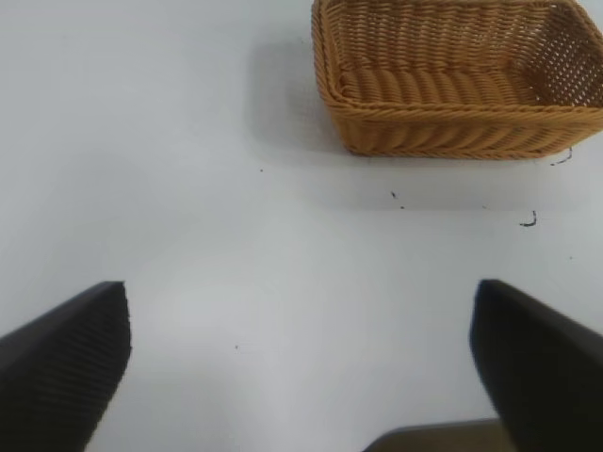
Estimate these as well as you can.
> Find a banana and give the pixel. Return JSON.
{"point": null}
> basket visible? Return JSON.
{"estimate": true}
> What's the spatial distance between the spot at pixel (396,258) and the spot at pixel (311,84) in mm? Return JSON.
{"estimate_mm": 213}
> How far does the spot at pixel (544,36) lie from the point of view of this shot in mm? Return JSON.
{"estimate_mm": 479}
